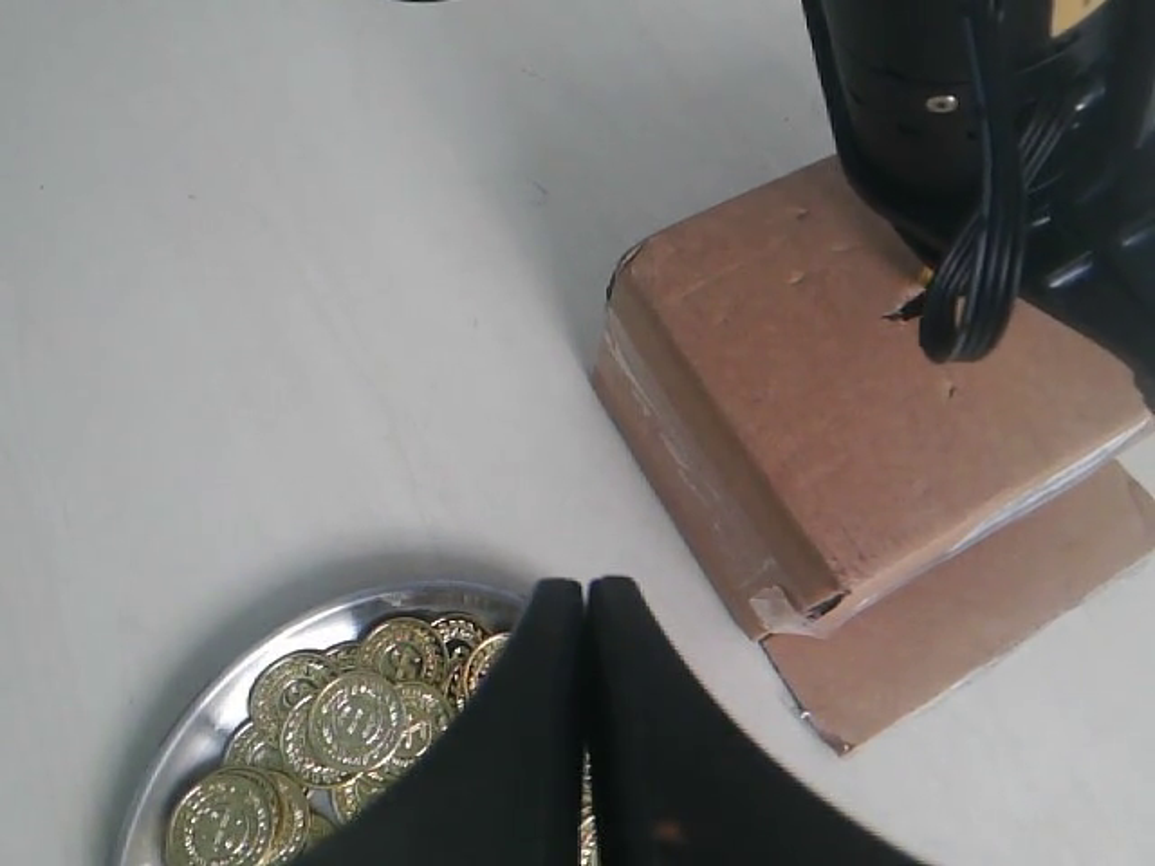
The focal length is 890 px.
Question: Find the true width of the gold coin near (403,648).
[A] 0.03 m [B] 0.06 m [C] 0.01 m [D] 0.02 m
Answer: [A] 0.03 m

